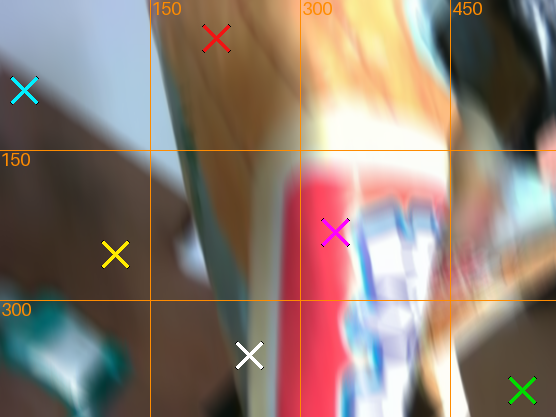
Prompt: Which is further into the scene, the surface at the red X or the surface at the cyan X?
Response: Of the surface at the red X and the surface at the cyan X, the one farther from the camera is the surface at the cyan X.

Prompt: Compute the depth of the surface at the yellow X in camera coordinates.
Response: Looking through the camera, the surface at the yellow X is about 588 millimeters away.

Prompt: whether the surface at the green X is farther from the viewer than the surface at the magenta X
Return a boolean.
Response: True

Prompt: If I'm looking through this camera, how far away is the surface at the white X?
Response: The camera is separated from the surface at the white X by 63 millimeters.

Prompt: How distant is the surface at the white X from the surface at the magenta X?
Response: The distance of the surface at the magenta X from the surface at the white X is about 26 millimeters.

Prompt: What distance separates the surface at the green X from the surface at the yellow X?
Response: The direct distance between the surface at the green X and the surface at the yellow X works out to 973 millimeters.

